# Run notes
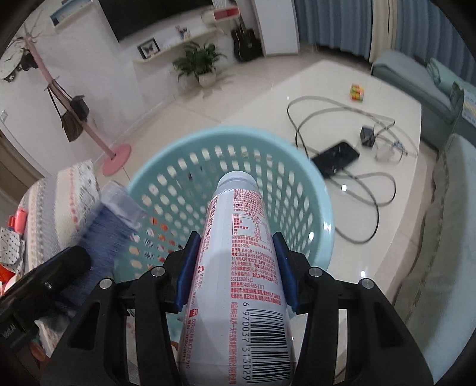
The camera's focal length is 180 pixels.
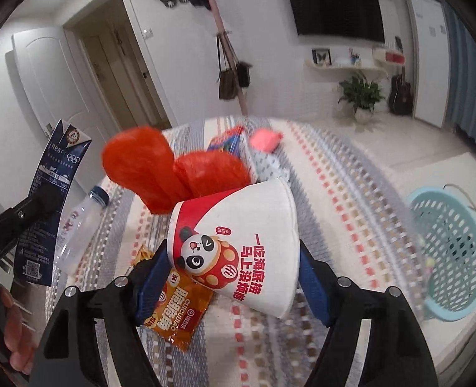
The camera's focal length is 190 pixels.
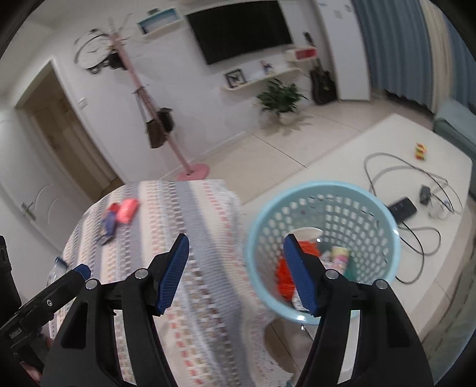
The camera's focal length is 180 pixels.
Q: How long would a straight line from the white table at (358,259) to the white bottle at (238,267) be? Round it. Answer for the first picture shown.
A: I get 15 inches.
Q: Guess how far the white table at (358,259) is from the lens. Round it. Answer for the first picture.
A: It's 13 inches away.
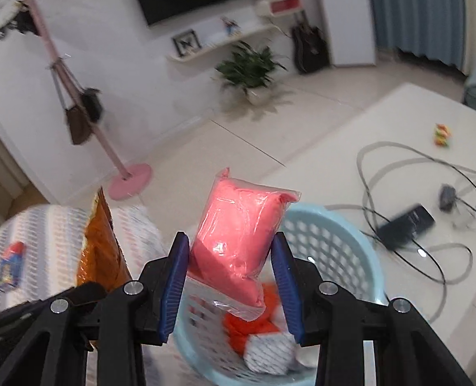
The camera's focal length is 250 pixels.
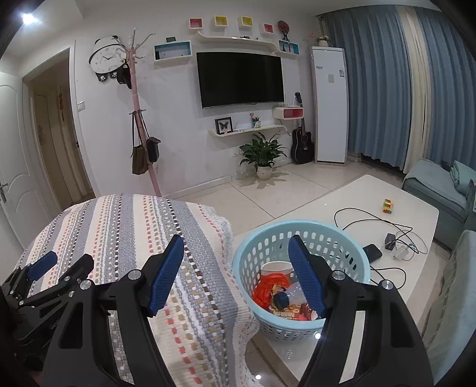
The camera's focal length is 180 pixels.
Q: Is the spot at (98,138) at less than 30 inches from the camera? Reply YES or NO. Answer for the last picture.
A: NO.
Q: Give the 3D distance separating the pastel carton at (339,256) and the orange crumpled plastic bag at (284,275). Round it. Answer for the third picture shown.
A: That's roughly 6 inches.
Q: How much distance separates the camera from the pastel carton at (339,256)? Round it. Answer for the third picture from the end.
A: About 14 inches.
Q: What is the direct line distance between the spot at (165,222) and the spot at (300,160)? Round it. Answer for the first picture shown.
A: It's about 9 inches.
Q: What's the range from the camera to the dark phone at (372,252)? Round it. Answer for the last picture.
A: Looks like 21 inches.
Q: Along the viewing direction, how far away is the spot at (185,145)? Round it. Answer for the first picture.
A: 10 inches from the camera.
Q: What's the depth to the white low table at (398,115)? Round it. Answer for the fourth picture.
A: About 32 inches from the camera.
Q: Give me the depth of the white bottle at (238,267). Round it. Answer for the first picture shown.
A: Around 3 inches.
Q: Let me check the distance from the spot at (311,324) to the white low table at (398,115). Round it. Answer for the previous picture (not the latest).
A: About 41 inches.
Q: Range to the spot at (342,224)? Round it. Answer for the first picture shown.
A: Looks like 15 inches.
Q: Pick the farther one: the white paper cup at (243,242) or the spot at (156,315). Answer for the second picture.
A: Probably the spot at (156,315).
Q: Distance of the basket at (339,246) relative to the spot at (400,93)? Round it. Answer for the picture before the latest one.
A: Approximately 39 inches.
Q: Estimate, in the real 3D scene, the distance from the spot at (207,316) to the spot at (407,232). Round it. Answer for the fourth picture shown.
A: My estimate is 19 inches.
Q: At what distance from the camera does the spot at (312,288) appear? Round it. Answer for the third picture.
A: 3 inches from the camera.
